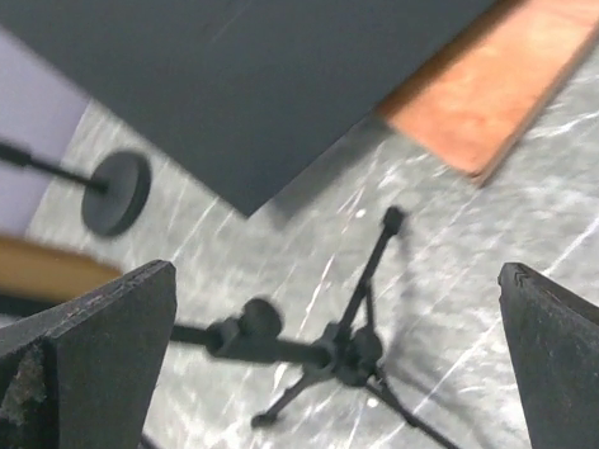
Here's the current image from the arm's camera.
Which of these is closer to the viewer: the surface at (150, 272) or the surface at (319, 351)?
The surface at (150, 272).

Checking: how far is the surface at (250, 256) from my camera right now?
499 mm.

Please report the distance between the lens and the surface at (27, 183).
807 mm.

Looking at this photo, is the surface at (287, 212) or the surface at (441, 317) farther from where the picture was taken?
The surface at (287, 212).

